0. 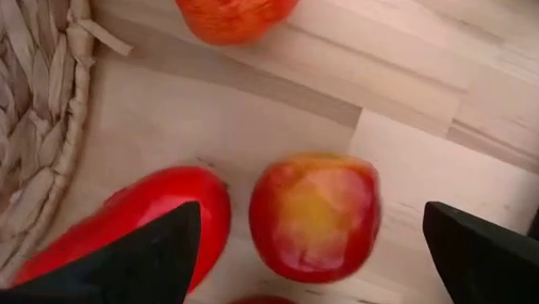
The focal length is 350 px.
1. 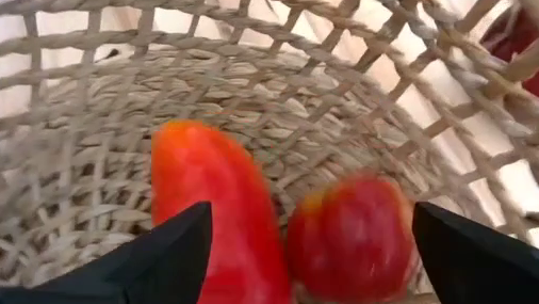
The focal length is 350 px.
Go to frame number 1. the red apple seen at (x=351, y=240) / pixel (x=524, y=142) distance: 3.0 in.
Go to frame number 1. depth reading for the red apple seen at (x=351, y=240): 5.7 in.
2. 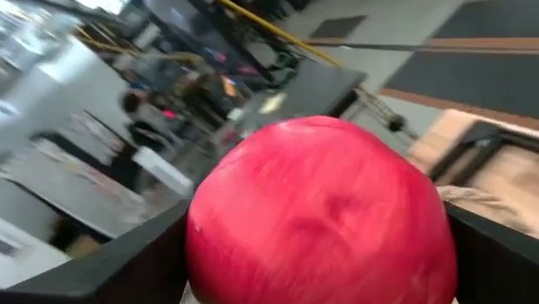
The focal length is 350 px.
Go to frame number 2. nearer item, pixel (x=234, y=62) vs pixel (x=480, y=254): Pixel (x=480, y=254).
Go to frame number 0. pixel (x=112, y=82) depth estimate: 7.5 in.
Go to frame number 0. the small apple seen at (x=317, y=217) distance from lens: 5.2 in.
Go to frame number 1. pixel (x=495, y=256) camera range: 2.7 in.
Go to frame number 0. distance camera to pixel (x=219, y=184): 6.6 in.
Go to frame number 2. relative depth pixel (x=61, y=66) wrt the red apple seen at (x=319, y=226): 154.8 in.
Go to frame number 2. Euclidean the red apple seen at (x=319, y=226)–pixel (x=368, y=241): 0.4 in.
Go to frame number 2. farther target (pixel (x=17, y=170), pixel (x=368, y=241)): Pixel (x=17, y=170).
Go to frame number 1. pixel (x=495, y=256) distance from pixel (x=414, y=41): 9.2 in.
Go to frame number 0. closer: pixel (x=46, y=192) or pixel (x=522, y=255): Pixel (x=522, y=255).
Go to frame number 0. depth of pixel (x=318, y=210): 5.2 in.
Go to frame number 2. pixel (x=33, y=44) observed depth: 153.9 in.
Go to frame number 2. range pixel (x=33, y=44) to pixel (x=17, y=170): 56.8 in.
